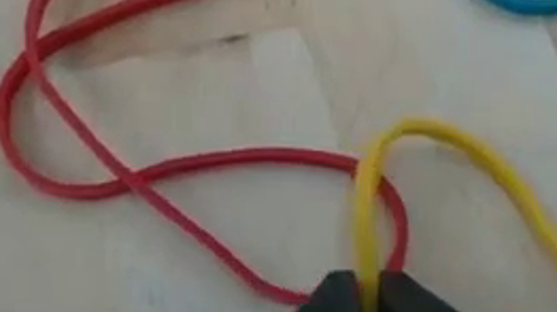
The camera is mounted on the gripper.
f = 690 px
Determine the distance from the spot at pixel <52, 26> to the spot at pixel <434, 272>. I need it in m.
0.080 m
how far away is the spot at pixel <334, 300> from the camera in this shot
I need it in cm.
9.2 cm
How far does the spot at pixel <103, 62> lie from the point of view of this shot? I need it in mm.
123 mm
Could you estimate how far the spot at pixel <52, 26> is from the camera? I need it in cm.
12.5 cm
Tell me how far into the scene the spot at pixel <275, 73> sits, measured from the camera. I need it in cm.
12.4 cm
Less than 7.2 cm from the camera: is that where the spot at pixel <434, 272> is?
nope
